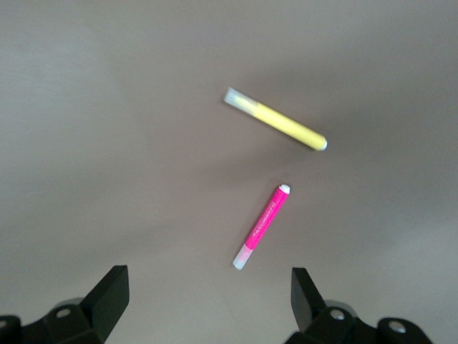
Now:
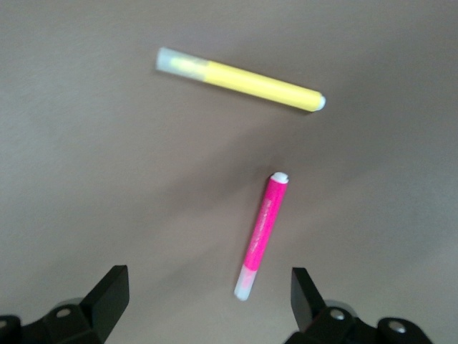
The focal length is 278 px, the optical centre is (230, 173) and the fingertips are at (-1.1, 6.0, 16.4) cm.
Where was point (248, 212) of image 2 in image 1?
[257, 207]
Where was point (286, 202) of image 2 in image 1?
[285, 206]
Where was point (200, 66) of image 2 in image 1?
[252, 105]
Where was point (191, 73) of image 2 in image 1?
[245, 109]
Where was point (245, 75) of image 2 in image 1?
[279, 117]
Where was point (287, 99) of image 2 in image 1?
[303, 139]
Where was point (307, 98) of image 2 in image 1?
[316, 141]
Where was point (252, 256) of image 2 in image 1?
[252, 238]
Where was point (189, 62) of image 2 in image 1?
[246, 102]
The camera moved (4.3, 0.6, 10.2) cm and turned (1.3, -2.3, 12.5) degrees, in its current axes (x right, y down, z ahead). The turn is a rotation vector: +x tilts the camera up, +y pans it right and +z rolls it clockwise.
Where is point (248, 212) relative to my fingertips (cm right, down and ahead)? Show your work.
Match in image 1: (257, 207)
Lens distortion: small
Without the rotation = (257, 207) rotated by (-1.3, 2.3, -12.5) degrees = (276, 206)
Disparity in x = 276 - 248 = 28 px
Pixels from centre = 276 - 230 = 46 px
Depth = (focal length * move right - pixels from centre * move ahead) / disparity = (278 * 4.3 - 46 * 10.2) / 28 = (1195.4 - 469.2) / 28 = 726.2 / 28 = 25.9 cm
Right of the camera = (x - centre x) * depth / focal length = (248 - 230) * 25.9 / 278 = 1.7 cm
Down from the camera = (y - centre y) * depth / focal length = (212 - 173) * 25.9 / 278 = 3.6 cm
From the fingertips = (right, down, depth) - fingertips = (1.7, 3.6, 25.9) - (-1.1, 6.0, 16.4) = (2.8, -2.4, 9.5) cm
Between the fingers? no
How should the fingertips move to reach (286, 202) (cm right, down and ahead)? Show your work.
Match in image 1: (285, 206)
Lens distortion: small
Without the rotation = (285, 206) rotated by (-1.3, 2.3, -12.5) degrees = (303, 199)
Disparity in x = 303 - 286 = 17 px
Pixels from centre = 303 - 230 = 73 px
Depth = (focal length * move right - pixels from centre * move ahead) / disparity = (278 * 4.3 - 73 * 10.2) / 17 = (1195.4 - 744.6) / 17 = 450.8 / 17 = 26.5 cm
Right of the camera = (x - centre x) * depth / focal length = (286 - 230) * 26.5 / 278 = 5.3 cm
Down from the camera = (y - centre y) * depth / focal length = (202 - 173) * 26.5 / 278 = 2.8 cm
From the fingertips = (right, down, depth) - fingertips = (5.3, 2.8, 26.5) - (-1.1, 6.0, 16.4) = (6.4, -3.2, 10.1) cm
Between the fingers? no
